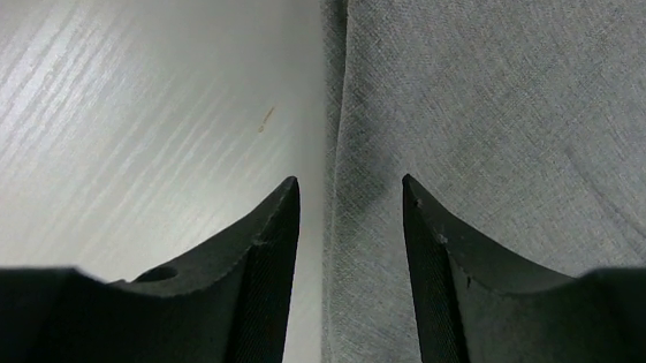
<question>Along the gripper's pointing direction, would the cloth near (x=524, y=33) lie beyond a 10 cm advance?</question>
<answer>nope</answer>
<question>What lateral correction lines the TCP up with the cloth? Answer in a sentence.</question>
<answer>Seen from the wrist camera, the cloth is offset from the fingertips by 7.3 cm right.</answer>
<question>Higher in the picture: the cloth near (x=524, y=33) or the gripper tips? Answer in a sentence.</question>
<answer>In the picture, the cloth near (x=524, y=33) appears higher than the gripper tips.</answer>
